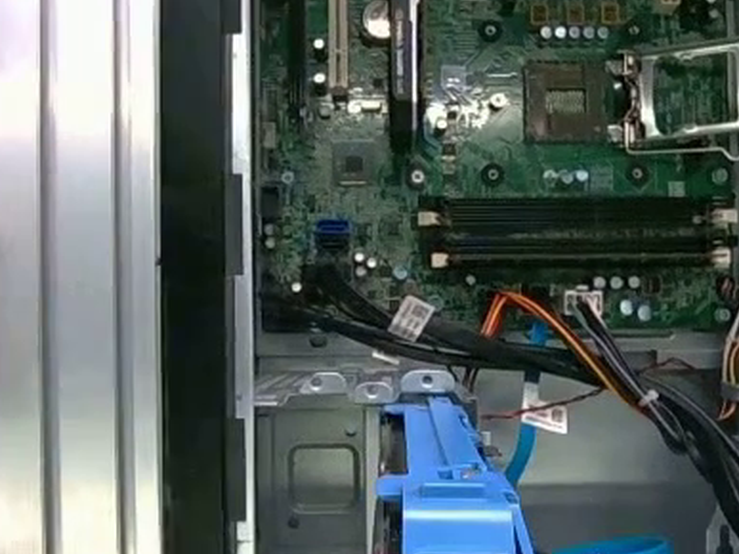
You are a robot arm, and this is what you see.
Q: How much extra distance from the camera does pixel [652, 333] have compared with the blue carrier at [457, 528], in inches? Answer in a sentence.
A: It's 11.2 in deeper.
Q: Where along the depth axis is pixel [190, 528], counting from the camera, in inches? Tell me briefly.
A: Looks like 9.1 in.
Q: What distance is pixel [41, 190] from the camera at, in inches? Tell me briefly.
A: Approximately 16.4 in.
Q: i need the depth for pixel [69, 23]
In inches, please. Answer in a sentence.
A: It's roughly 16.6 in from the lens.
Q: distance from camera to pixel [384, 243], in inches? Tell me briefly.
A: 15.5 in, roughly.
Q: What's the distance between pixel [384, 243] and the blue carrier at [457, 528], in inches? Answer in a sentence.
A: The distance is about 11.2 in.
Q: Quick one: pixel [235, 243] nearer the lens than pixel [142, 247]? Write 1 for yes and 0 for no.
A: 1
